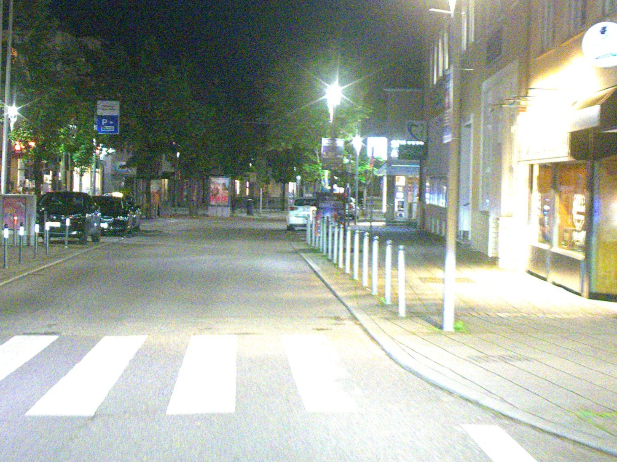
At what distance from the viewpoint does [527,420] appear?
32.6 ft

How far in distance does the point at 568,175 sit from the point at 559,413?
15239mm

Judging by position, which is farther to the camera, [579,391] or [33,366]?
[33,366]

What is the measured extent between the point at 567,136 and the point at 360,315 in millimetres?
6361

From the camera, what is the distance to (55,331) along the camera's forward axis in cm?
1717

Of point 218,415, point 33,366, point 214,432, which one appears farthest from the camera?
point 33,366

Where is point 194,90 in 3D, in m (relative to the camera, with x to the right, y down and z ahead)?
(-6.15, -7.51, 77.50)

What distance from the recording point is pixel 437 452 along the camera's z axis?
9.01 metres

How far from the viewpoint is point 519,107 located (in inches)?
1292

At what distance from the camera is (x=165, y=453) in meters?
8.83

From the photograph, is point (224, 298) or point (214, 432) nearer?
point (214, 432)

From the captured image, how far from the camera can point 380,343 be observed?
1588 centimetres

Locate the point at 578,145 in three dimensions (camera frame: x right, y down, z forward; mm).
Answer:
(4212, -1332, 22682)

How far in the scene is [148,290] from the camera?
78.9 ft

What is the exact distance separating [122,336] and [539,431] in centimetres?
790

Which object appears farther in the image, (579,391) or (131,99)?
(131,99)

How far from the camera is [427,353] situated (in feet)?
46.8

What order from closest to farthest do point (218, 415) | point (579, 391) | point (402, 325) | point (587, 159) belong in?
point (218, 415) → point (579, 391) → point (402, 325) → point (587, 159)

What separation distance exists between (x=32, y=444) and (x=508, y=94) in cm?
2736

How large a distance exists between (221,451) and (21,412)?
93.2 inches

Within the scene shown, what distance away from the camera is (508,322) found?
18205mm

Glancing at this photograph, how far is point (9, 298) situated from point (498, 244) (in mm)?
17545

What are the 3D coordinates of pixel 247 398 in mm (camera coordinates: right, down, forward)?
(-476, 1297, 11240)
